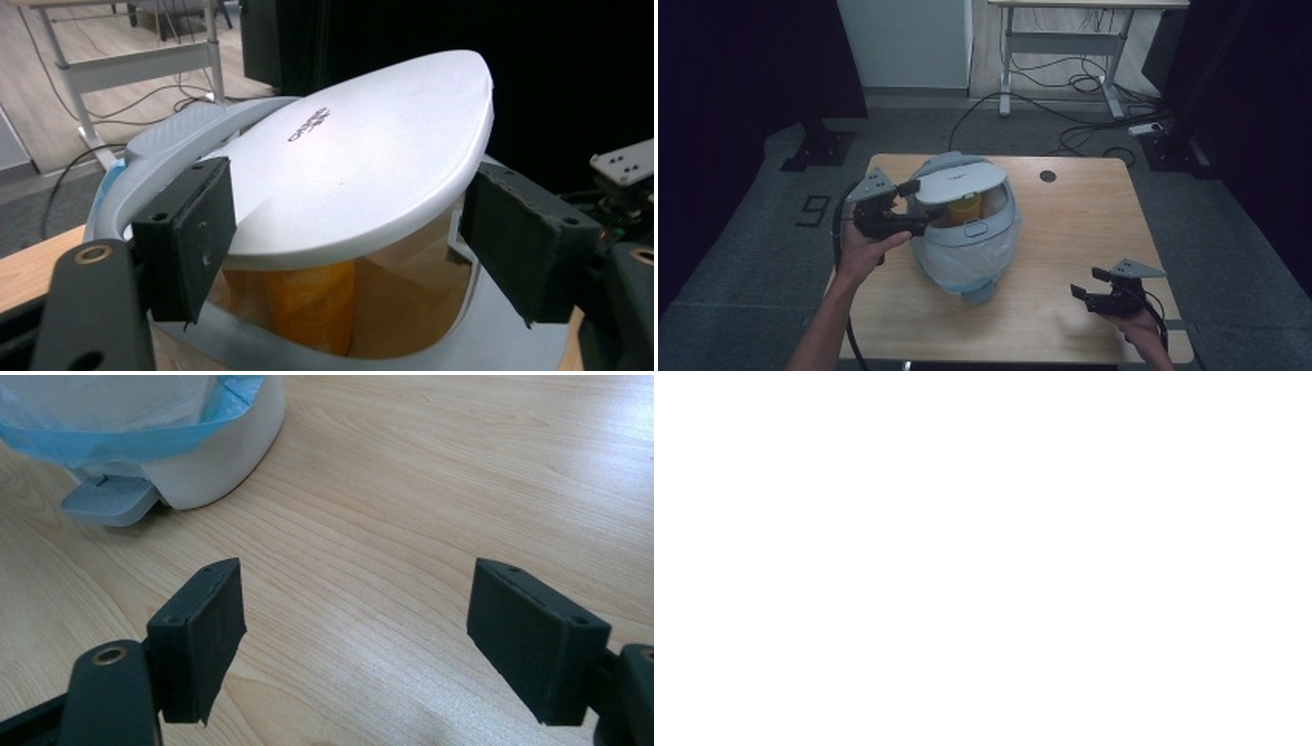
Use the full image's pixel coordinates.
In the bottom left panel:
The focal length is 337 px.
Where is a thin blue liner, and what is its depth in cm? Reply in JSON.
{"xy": [145, 434], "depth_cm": 19.8}
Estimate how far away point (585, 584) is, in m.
0.171
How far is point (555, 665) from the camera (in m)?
0.069
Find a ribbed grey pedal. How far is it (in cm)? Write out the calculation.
Pixel: (108, 498)
Edge pixels: (62, 500), (158, 500)
Size in the image = 158 - 62 = 96 px
Actual size ≈ 7.2 cm
Distance = focal length * actual size / size in the image = 337 * 7.2 / 96 = 25.3 cm
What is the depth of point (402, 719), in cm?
14.6
